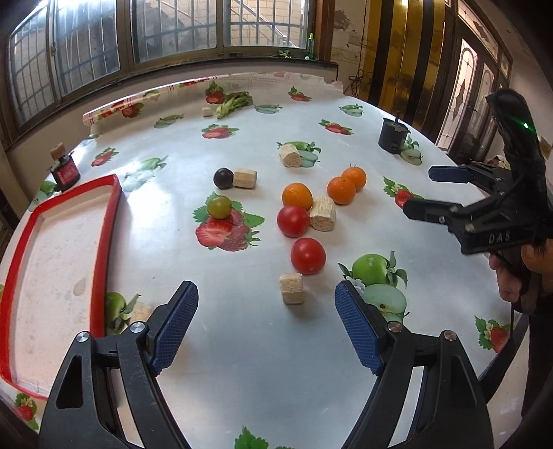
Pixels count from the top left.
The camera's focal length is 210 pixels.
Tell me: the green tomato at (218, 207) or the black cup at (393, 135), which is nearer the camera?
green tomato
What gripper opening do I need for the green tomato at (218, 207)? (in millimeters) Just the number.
28
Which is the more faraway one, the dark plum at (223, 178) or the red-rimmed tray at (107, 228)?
dark plum
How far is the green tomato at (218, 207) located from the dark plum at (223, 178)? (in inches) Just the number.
2.0
